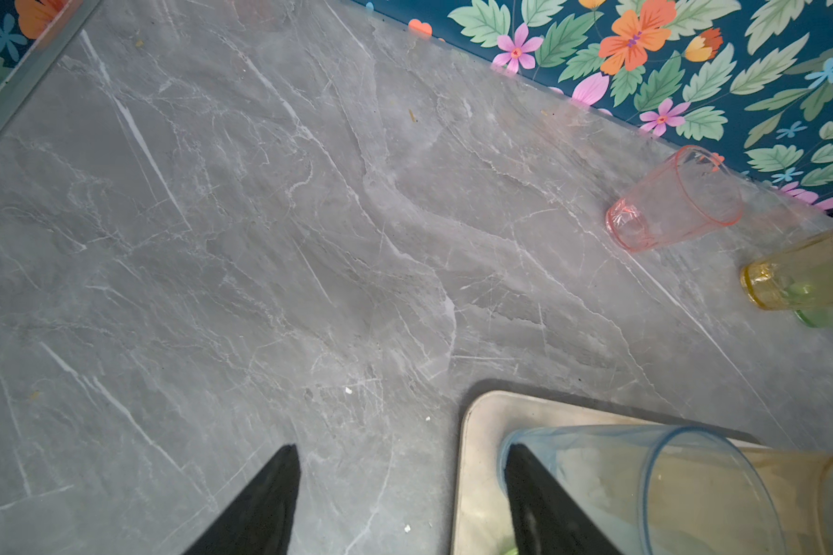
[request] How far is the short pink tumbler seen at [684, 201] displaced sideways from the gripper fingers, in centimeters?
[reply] 26.4 centimeters right
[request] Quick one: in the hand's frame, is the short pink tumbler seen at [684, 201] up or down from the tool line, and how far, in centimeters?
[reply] 2.0 centimeters up
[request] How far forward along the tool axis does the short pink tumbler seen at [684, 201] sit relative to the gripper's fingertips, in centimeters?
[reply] 23.1 centimeters
